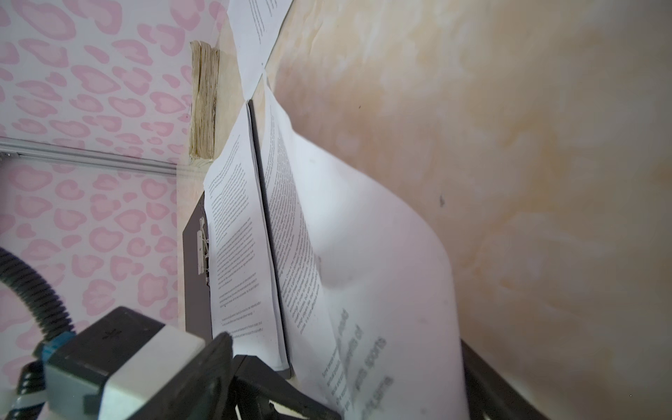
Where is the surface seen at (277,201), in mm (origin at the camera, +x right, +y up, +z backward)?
(-58, 9, -241)

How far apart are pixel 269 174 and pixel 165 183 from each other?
771mm

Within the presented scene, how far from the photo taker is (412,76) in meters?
0.131

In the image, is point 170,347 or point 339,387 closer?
point 170,347

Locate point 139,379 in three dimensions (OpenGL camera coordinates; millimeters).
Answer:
(-73, -59, -88)

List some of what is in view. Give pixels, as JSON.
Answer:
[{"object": "spine clip", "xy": [201, 250]}]

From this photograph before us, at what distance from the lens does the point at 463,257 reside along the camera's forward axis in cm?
10.7

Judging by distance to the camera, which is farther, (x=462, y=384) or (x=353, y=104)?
(x=353, y=104)

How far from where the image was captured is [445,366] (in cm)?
7.1

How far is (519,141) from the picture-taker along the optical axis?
3.70 inches

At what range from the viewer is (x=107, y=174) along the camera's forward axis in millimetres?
733

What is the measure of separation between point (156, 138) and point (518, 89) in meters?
0.882

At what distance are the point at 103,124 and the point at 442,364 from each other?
893 millimetres

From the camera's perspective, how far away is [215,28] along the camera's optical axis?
18.57 inches

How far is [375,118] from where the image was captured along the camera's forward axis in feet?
0.494

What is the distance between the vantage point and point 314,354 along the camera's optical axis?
0.187 m

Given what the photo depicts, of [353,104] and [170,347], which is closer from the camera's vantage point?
[170,347]

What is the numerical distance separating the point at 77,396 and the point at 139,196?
2.892ft
